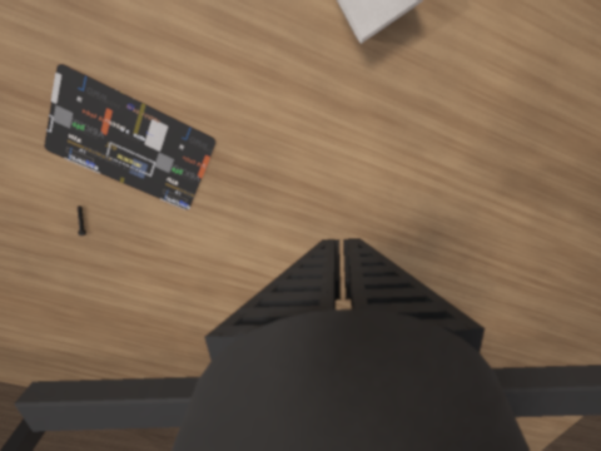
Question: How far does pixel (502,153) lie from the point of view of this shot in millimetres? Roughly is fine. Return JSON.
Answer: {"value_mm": 213}

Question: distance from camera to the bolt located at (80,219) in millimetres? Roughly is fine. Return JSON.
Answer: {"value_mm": 253}

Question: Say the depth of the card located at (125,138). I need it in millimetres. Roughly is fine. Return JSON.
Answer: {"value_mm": 225}

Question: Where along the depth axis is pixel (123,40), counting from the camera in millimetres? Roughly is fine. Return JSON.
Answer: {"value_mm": 199}

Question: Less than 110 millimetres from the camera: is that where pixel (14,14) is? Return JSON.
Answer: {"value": false}

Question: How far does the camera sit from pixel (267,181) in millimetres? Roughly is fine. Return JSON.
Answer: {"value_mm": 233}

